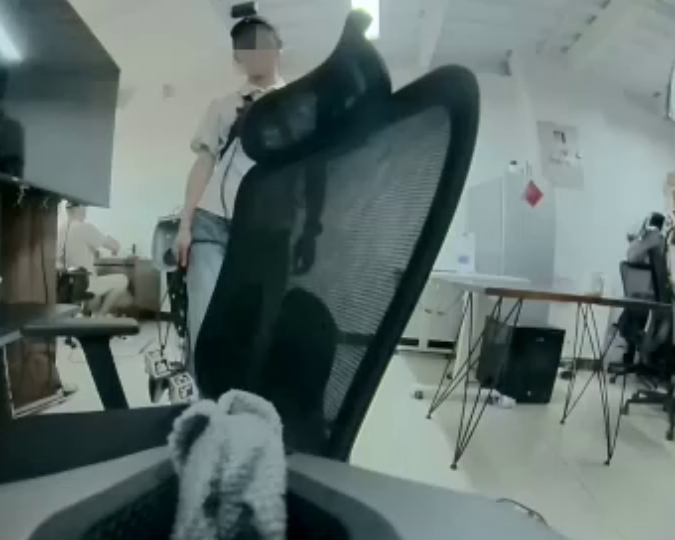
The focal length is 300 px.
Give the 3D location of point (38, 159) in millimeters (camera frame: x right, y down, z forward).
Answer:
(-825, -367, 566)

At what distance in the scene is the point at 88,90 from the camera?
2.398ft

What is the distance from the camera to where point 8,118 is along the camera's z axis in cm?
42.0

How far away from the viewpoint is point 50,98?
0.56m

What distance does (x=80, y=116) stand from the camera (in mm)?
720

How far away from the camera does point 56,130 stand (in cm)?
61.7

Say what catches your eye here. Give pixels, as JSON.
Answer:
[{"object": "mesh backrest", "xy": [356, 274]}, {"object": "pale knitted cloth", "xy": [225, 511]}]

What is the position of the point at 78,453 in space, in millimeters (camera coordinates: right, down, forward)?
(-378, 291, 292)

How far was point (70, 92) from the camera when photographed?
2.103 feet

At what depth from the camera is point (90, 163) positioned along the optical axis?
83.3 centimetres

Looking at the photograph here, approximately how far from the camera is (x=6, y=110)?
407 mm
